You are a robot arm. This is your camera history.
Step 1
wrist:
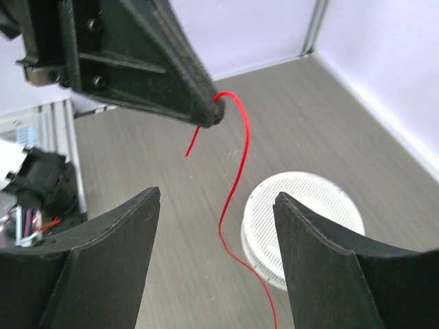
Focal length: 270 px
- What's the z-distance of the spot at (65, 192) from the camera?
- 0.491 m.
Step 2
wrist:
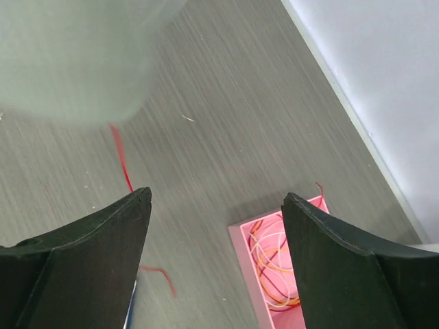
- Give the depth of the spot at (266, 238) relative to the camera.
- 0.458 m.
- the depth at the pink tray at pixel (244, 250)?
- 0.394 m.
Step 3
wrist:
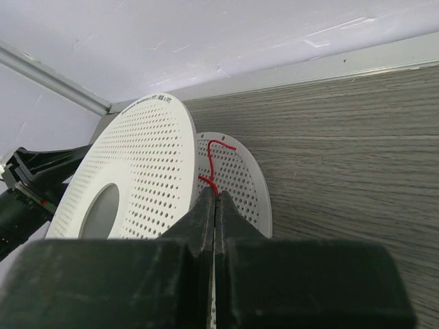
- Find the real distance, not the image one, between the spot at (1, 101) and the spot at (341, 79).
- 0.561 m.
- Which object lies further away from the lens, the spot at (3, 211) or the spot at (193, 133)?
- The spot at (3, 211).
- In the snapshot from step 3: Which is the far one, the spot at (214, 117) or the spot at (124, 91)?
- The spot at (124, 91).
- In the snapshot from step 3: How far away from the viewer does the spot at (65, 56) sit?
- 0.412 m.
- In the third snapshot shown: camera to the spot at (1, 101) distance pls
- 0.474 m.
